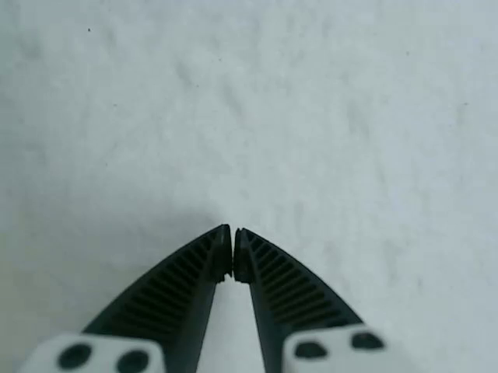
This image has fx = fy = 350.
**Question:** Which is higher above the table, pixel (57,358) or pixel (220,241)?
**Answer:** pixel (57,358)

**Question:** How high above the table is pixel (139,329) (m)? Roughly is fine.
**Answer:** 0.05

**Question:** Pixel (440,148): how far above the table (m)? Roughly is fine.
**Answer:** 0.00

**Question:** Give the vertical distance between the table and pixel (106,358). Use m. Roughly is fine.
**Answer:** 0.06

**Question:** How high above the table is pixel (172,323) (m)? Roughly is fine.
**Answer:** 0.05

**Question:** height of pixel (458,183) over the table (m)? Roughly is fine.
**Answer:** 0.00

